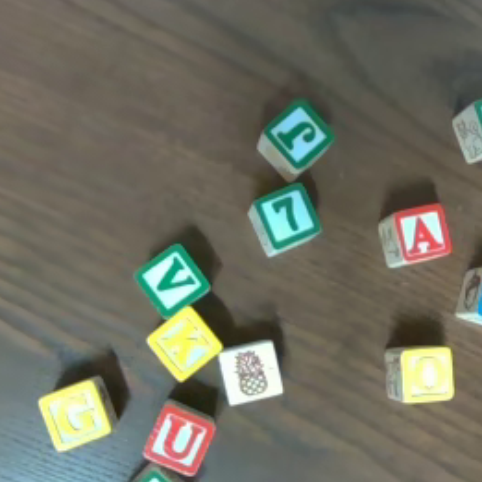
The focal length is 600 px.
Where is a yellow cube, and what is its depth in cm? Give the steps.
Pixel: (78, 412)
Opposite edges: (47, 426), (111, 401)
Span in the image = √((111 - 47)² + (426 - 401)²) = 69 px
Actual span ≈ 3.4 cm
Distance = focal length × actual span / span in the image = 600 × 3.4 / 69 = 29.6 cm
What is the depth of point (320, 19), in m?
0.366
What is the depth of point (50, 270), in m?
0.342
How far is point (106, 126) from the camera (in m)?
0.348
